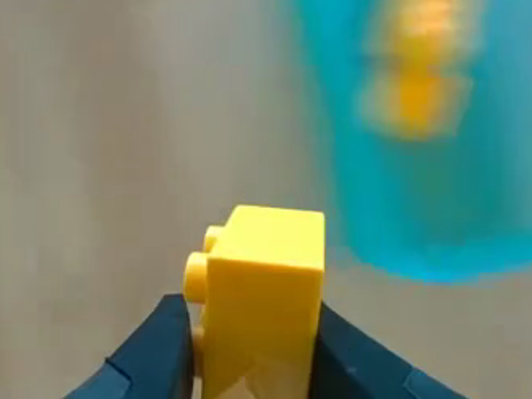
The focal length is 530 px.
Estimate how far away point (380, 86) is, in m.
0.27
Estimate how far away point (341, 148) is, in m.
0.27
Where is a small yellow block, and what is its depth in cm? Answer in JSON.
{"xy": [255, 270], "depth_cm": 8.5}
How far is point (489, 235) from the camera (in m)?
0.27
